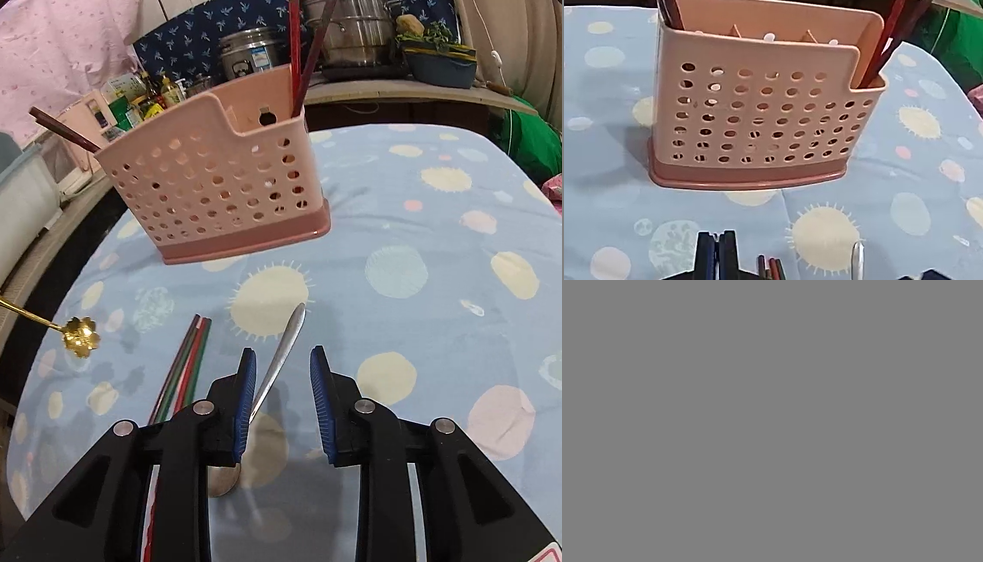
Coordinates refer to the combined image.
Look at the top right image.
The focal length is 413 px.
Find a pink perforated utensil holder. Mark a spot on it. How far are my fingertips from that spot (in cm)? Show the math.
Where the fingertips would meet: at (715, 242), depth ≈ 13.1 cm
Pink perforated utensil holder: at (762, 102), depth ≈ 29.4 cm
Ahead = object depth − fingertip depth = 29.4 − 13.1 = 16.3 cm
Right of the fingertips ≈ 3.3 cm
Down from the fingertips ≈ -5.8 cm
Total distance = √(ahead² + right² + down²) = √(16.3² + 3.3² + (-5.8)²) = 17.6 cm
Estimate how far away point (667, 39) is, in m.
0.254
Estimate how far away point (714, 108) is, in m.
0.294
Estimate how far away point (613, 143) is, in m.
0.368
